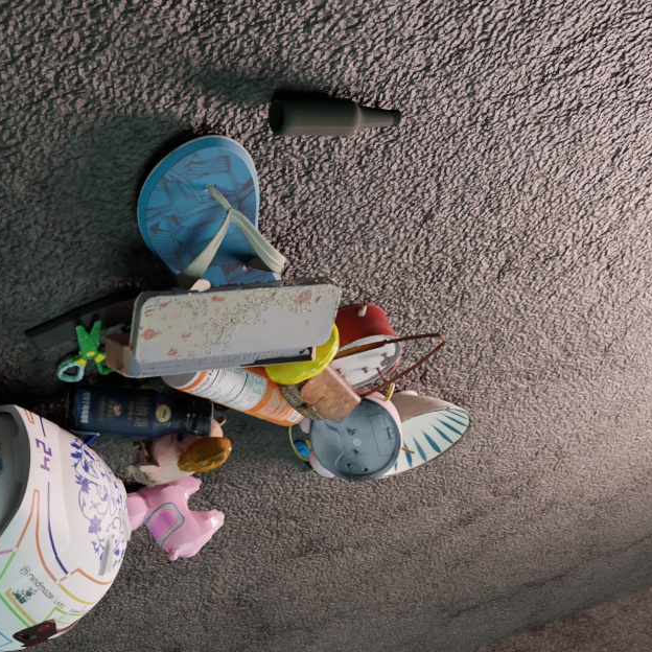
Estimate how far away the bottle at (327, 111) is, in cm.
82.4
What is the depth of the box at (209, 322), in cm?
94.5
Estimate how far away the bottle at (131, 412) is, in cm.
105.6
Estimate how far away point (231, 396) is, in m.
1.076
